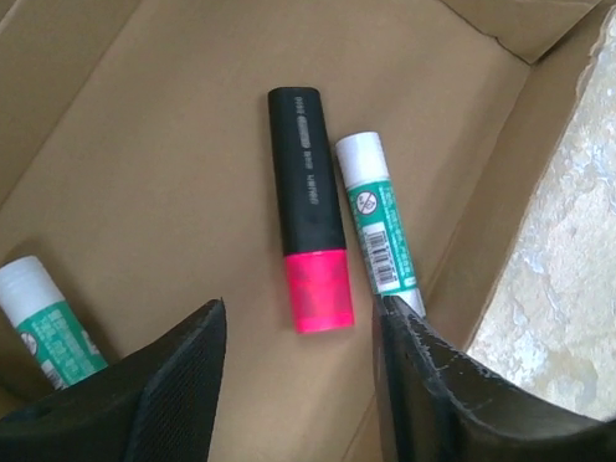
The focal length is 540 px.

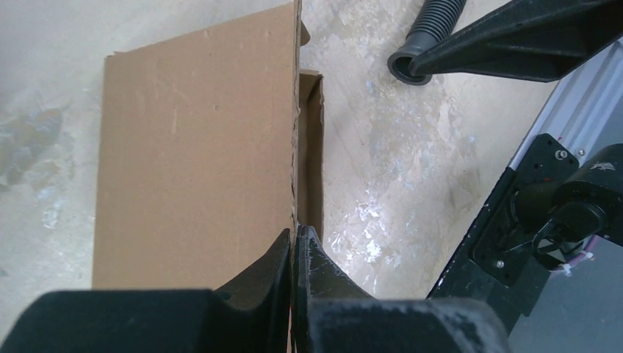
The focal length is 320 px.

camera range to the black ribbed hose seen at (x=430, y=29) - 353 mm
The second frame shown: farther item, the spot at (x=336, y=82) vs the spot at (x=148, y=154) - the spot at (x=336, y=82)
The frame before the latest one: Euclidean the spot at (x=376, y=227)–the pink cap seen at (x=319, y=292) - 36 mm
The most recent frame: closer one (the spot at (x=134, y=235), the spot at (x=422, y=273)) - the spot at (x=134, y=235)
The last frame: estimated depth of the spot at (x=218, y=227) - 191 mm
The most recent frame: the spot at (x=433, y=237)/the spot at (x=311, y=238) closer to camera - the spot at (x=311, y=238)
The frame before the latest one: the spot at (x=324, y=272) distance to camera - 223 mm
